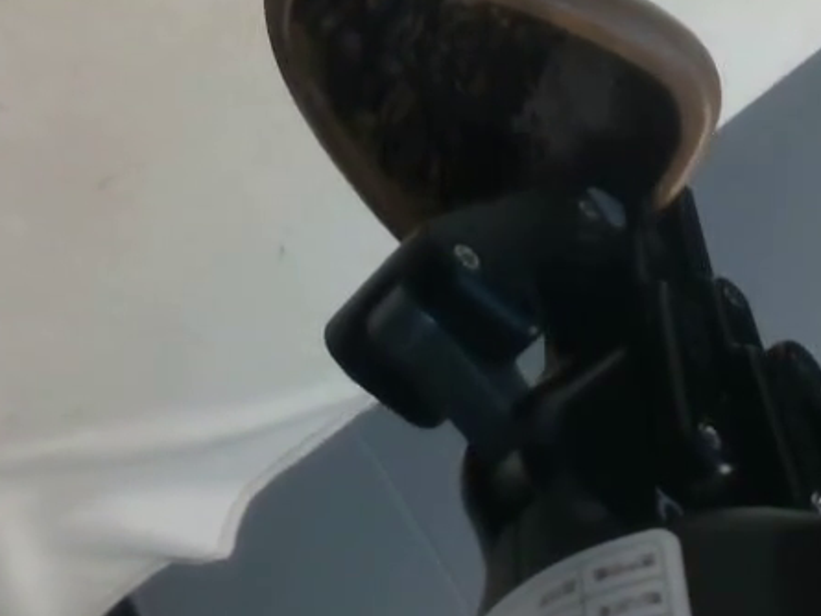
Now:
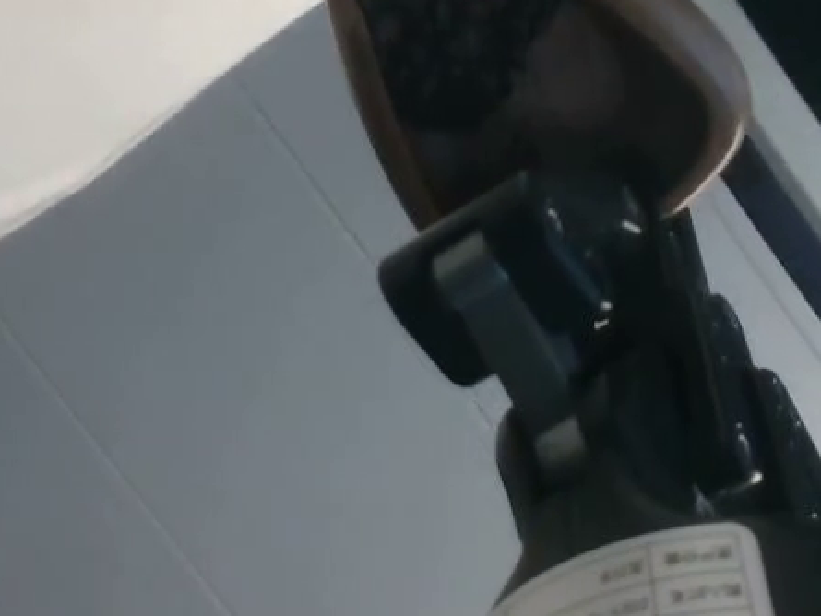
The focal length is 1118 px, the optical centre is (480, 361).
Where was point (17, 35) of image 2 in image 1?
[320, 222]
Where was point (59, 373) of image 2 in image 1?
[450, 554]
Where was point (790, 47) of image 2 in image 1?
out of view
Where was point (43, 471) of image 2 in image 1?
out of view
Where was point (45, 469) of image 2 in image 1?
out of view
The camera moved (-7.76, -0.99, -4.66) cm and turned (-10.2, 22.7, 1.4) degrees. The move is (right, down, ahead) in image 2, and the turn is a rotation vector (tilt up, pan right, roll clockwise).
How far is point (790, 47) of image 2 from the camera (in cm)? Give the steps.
Same point in image 1: out of view, so can't triangulate
Depth ≈ 244.7 cm
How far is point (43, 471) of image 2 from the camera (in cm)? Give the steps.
Same point in image 1: out of view, so can't triangulate
Depth ≈ 136.8 cm
